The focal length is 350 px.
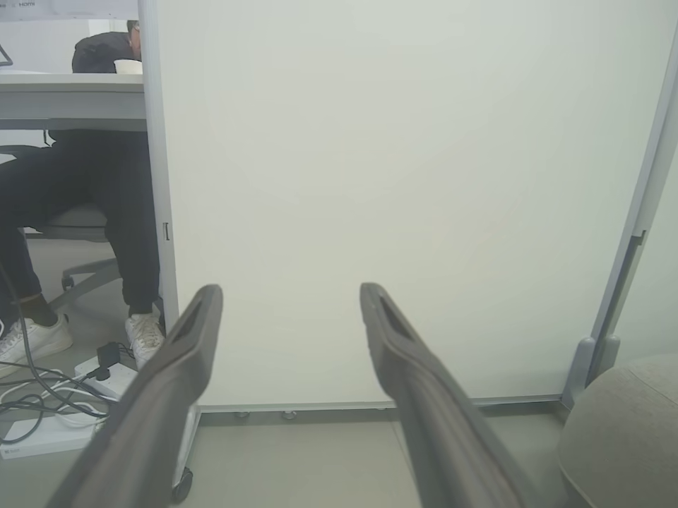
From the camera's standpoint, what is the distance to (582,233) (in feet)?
2.64

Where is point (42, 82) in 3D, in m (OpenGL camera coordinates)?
(-0.535, 0.314, -0.556)

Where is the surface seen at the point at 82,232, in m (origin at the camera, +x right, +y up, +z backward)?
(-0.850, 0.074, -1.040)

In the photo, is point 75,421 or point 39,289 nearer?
point 75,421

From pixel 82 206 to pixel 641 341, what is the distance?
1.67m

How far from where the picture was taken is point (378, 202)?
695mm

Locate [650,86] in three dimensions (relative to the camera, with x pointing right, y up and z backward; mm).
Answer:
(614, 331, -727)

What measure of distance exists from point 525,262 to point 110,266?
4.762 feet

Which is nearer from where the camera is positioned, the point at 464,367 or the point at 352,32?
the point at 352,32

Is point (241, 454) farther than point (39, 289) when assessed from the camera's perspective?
No

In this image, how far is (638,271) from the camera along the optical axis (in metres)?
0.87

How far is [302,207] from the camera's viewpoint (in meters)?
0.67

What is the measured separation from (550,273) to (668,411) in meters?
0.36

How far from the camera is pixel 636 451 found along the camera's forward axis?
1.694ft

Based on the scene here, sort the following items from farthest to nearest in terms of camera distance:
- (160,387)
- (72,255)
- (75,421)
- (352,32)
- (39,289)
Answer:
(72,255) > (39,289) > (75,421) > (352,32) > (160,387)

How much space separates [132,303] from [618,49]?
1331 millimetres

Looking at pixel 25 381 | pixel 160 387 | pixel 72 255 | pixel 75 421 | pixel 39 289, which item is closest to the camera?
pixel 160 387

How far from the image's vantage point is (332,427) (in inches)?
33.46

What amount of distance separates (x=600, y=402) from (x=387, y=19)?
74.0 centimetres

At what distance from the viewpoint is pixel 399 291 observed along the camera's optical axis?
758 mm

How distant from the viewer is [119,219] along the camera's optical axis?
94.8 cm

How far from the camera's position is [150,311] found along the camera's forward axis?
1052 mm

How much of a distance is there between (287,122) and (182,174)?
0.699ft
